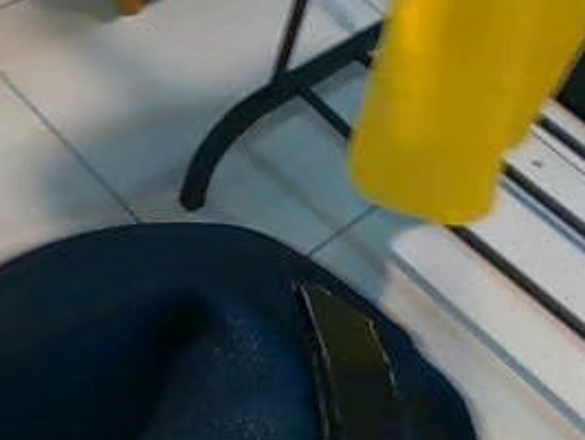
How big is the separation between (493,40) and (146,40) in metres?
0.631

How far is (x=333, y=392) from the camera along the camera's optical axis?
0.302 feet

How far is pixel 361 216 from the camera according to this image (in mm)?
1048

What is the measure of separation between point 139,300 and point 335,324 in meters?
0.025

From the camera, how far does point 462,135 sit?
68.0 cm

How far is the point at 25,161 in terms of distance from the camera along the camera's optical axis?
990 millimetres

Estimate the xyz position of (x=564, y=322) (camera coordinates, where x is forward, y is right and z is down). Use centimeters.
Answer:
(101.0, 29.6, 11.2)

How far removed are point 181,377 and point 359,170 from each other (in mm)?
640

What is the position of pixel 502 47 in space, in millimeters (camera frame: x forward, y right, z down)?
(629, 144, -121)

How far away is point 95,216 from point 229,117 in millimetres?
186

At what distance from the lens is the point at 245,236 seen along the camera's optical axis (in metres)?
0.141

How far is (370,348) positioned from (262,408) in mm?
16

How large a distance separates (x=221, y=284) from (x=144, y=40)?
1.080 meters

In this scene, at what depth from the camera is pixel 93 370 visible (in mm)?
112

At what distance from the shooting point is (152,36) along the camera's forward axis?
115.8cm

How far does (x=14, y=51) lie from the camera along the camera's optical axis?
3.571 ft

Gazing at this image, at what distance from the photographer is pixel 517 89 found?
0.676m

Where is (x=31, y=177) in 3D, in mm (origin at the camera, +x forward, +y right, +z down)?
(979, -297, -49)
